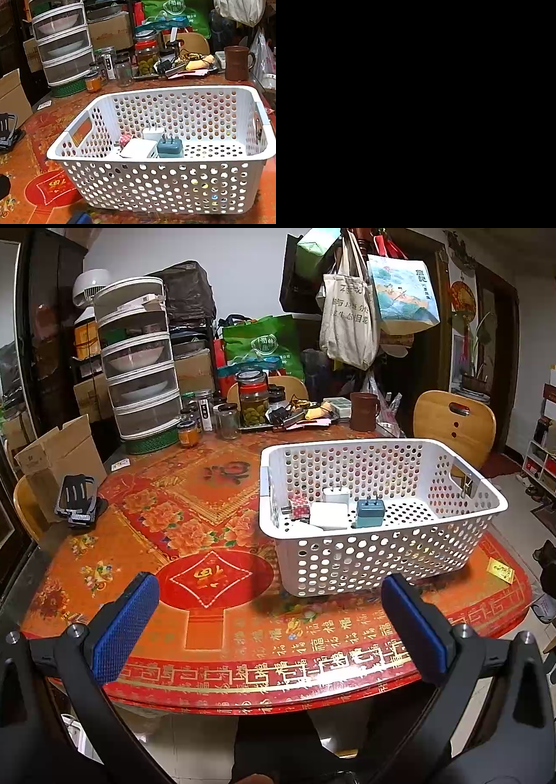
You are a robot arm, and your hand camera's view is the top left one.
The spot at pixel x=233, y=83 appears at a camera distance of 0.740m.
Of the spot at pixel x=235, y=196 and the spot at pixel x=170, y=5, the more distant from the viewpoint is the spot at pixel x=170, y=5.
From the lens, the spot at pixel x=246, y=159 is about 0.218m away.
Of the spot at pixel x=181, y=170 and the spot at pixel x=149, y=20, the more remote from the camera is the spot at pixel x=149, y=20.
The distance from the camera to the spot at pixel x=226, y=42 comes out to 1.325m.
